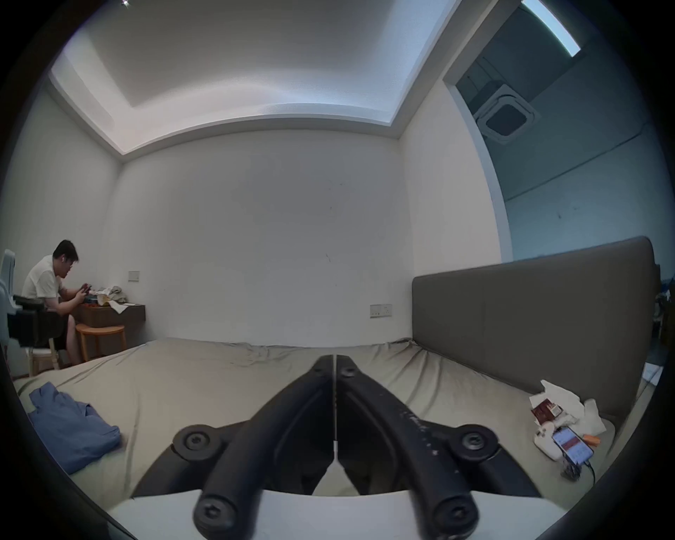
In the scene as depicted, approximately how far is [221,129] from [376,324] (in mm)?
2203

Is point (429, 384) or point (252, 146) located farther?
point (252, 146)

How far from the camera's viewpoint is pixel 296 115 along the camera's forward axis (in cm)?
138.1

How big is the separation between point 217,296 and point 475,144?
1926mm

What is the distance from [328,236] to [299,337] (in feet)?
2.519

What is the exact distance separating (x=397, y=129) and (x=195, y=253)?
2.048m

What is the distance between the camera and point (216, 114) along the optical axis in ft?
4.411

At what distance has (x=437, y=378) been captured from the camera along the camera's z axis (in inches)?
29.36

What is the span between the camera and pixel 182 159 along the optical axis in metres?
1.338

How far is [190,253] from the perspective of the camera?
129.5cm

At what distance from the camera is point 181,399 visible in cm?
48.1

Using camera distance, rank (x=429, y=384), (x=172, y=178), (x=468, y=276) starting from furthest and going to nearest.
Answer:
(x=172, y=178) > (x=468, y=276) > (x=429, y=384)

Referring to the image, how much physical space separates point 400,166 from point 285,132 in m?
1.102

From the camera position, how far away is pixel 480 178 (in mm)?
776

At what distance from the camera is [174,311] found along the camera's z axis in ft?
4.034

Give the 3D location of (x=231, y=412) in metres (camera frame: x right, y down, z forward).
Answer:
(-0.356, 0.475, 0.496)

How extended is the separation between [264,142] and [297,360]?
1.766 metres

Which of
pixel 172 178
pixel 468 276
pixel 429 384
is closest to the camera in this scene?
pixel 429 384

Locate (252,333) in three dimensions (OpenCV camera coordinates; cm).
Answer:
(-60.9, 45.3, 130.9)

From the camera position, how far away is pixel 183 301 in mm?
1252

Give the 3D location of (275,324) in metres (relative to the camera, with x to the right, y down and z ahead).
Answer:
(-0.444, 0.380, 1.340)

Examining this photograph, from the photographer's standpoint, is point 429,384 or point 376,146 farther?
point 376,146
